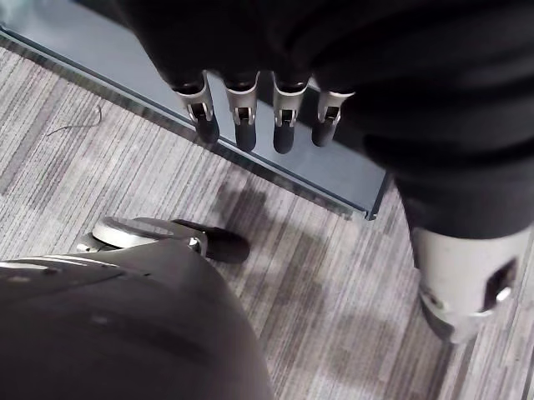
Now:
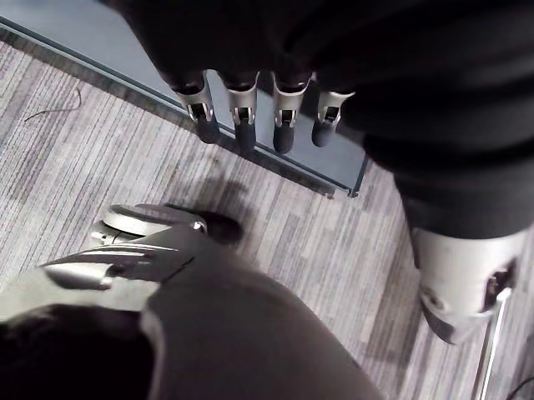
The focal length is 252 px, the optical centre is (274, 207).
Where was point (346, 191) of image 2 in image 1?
[363, 213]
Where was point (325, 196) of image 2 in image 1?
[342, 217]
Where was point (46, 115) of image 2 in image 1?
[68, 130]
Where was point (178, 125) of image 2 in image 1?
[192, 141]
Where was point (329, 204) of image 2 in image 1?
[346, 226]
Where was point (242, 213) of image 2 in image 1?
[252, 232]
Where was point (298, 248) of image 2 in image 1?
[310, 272]
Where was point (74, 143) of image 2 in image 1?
[92, 157]
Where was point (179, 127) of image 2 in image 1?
[193, 144]
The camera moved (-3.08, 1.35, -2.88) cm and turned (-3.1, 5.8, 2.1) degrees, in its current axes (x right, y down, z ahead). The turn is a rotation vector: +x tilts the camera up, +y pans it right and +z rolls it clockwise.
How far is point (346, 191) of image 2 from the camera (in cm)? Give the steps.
Same point in image 1: (363, 213)
Lens distortion: small
Without the rotation = (363, 213) rotated by (3.1, -5.8, -2.1) degrees = (335, 197)
Shift in x = 335 - 346 = -11 px
Pixels from centre = 335 - 274 = 61 px
Depth = (focal length * move right - pixels from centre * move ahead) / shift = (252 * (-3.08) - 61 * (-2.88)) / (-11) = (-776.16 - (-175.68)) / (-11) = -600.48 / (-11) = 54.6 cm
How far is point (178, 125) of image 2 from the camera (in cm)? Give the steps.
Same point in image 1: (192, 141)
Lens distortion: small
Without the rotation = (192, 141) rotated by (3.1, -5.8, -2.1) degrees = (158, 127)
Shift in x = 158 - 178 = -20 px
Pixels from centre = 158 - 274 = -116 px
Depth = (focal length * move right - pixels from centre * move ahead) / shift = (252 * (-3.08) - (-116) * (-2.88)) / (-20) = (-776.16 - 334.08) / (-20) = -1110.24 / (-20) = 55.5 cm
